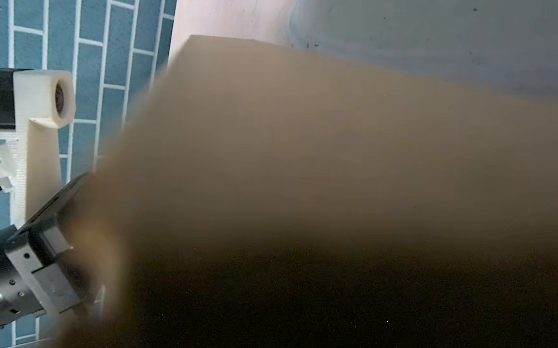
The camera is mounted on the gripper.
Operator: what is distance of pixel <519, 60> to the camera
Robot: 13.4 cm
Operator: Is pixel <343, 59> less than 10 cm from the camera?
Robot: No
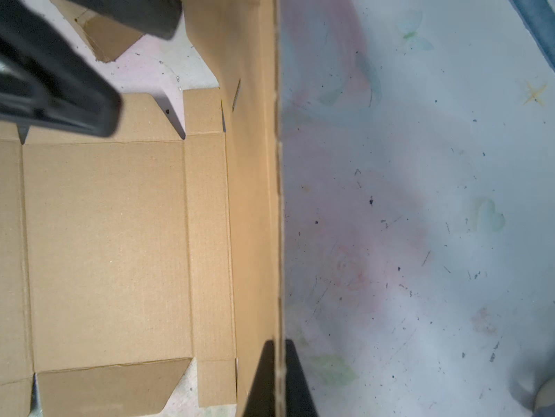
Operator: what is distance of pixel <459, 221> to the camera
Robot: 24.8 cm
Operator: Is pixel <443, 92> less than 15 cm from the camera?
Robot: No
